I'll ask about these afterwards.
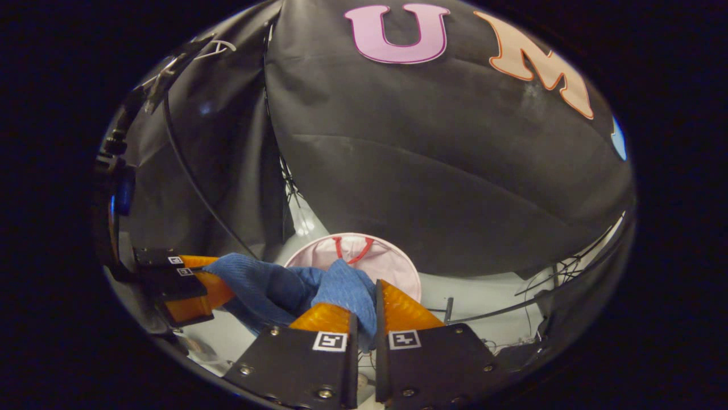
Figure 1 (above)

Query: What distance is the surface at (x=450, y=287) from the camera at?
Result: Maybe 745 mm.
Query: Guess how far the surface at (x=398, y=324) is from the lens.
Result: It's 81 mm away.
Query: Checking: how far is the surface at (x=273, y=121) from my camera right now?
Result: 562 mm from the camera.
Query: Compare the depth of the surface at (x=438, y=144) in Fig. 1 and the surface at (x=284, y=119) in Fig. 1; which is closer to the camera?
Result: The surface at (x=438, y=144) in Fig. 1, it seems.
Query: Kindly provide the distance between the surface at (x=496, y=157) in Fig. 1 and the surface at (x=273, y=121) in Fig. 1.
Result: About 761 mm.
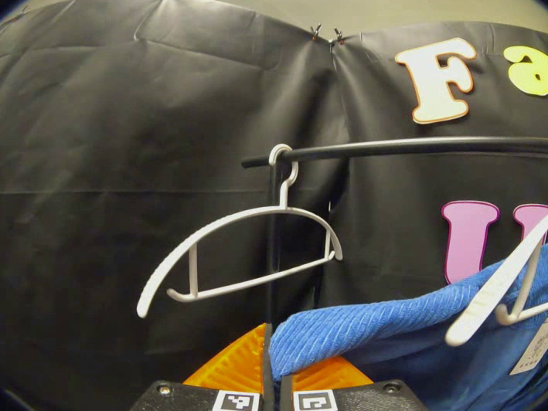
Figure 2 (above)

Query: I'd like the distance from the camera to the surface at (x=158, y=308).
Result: 375 mm, roughly.
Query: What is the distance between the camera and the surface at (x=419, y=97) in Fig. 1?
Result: It's 357 mm away.
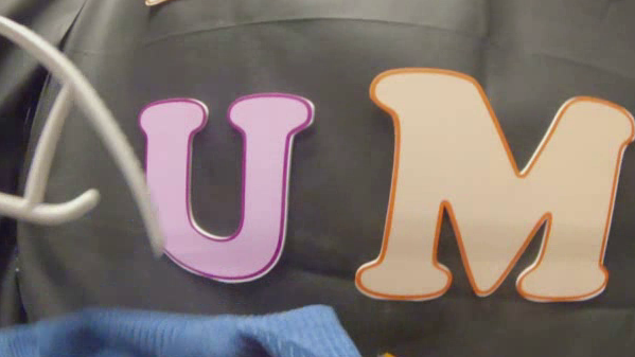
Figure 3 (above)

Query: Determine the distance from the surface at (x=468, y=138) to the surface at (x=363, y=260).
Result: Roughly 204 mm in a straight line.
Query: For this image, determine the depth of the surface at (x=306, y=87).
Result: Around 427 mm.
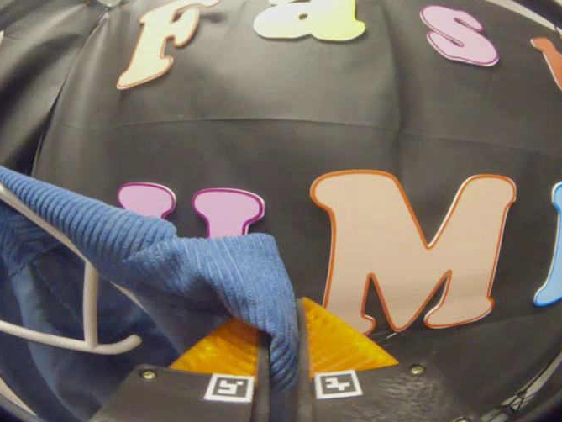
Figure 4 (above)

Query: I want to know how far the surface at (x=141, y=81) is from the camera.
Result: The camera is 490 mm from the surface at (x=141, y=81).
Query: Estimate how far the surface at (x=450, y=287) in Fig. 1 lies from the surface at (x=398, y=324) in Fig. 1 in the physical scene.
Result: I'd say 854 mm.
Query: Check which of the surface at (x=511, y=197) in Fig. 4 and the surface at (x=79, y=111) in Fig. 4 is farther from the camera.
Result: The more distant is the surface at (x=79, y=111) in Fig. 4.
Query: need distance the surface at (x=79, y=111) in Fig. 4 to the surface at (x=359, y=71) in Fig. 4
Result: It comes to 684 mm.
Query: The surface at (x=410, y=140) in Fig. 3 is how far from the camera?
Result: 367 mm from the camera.
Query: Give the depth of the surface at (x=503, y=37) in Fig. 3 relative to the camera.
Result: The surface at (x=503, y=37) in Fig. 3 sits about 376 mm away.
